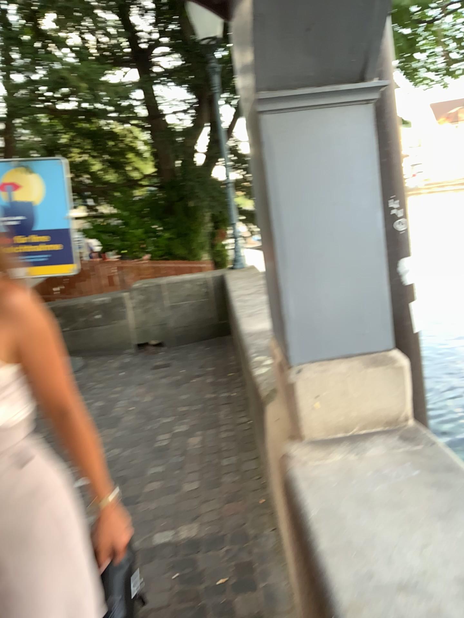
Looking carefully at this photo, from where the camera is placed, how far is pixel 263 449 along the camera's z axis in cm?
215

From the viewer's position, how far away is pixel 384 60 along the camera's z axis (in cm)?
130

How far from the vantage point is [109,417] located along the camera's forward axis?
3.99m

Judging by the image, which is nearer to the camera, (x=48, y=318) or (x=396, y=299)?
(x=48, y=318)

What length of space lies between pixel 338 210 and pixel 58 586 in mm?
1094

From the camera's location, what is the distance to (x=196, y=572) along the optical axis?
2045mm

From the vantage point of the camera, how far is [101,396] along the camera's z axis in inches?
179

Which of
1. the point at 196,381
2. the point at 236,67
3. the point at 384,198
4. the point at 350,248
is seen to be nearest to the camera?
the point at 236,67

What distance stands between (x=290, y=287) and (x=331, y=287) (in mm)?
118

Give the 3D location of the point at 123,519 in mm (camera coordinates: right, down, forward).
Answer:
(-243, 469, 1147)

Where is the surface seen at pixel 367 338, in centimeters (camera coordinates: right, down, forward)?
(39, 9, 149)

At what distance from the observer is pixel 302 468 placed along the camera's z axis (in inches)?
53.5

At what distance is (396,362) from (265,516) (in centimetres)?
118

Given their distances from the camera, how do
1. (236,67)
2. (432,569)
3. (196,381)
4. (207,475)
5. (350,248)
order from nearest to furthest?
(432,569) < (236,67) < (350,248) < (207,475) < (196,381)

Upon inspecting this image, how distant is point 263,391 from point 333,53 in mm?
1249

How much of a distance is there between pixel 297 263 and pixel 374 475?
586 millimetres

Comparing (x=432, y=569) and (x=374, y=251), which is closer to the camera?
(x=432, y=569)

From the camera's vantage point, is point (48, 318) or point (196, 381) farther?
point (196, 381)

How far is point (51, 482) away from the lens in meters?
0.97

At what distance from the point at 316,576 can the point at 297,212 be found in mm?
883

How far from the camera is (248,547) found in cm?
214

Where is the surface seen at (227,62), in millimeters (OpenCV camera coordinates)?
(-20, -840, 1781)

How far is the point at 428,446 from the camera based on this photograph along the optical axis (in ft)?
4.55
